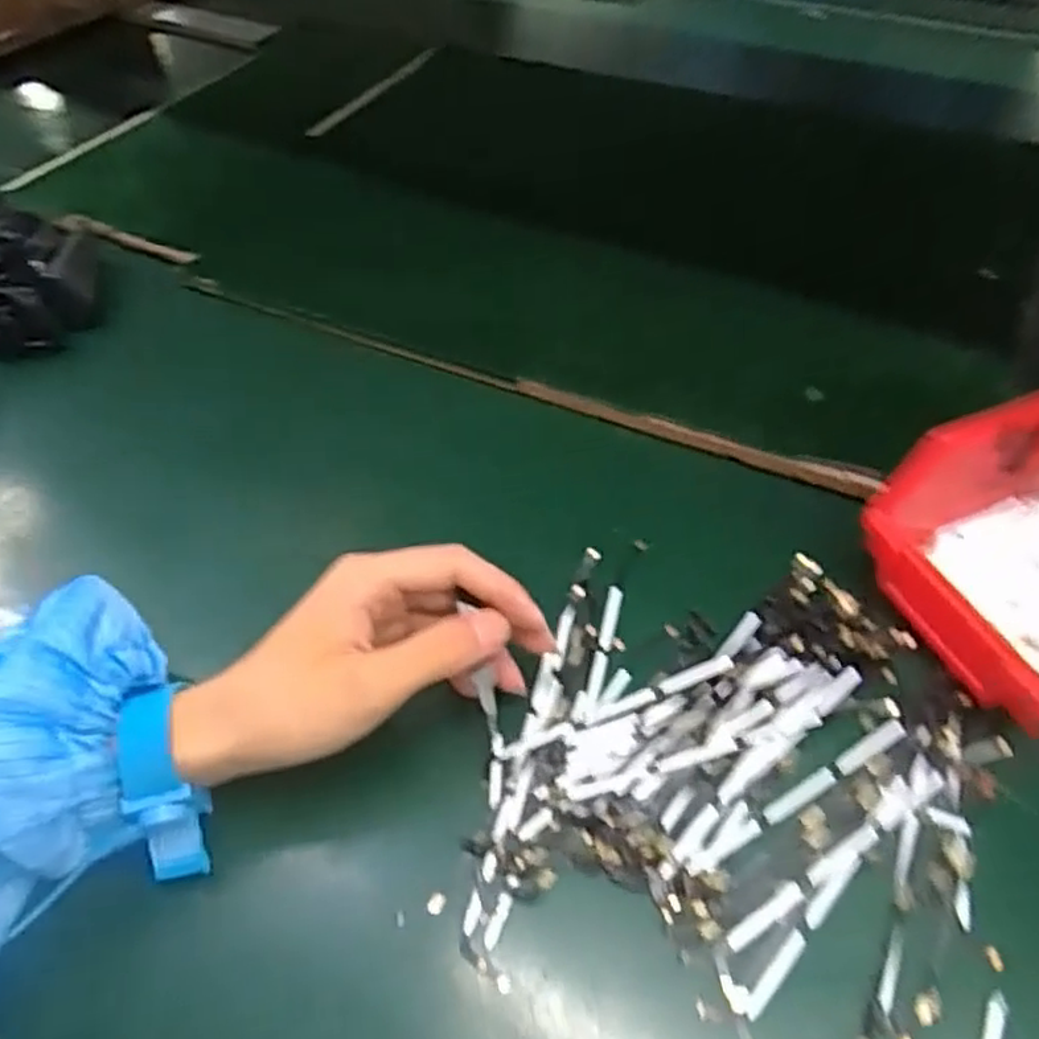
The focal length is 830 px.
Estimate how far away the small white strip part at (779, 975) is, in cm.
27.6
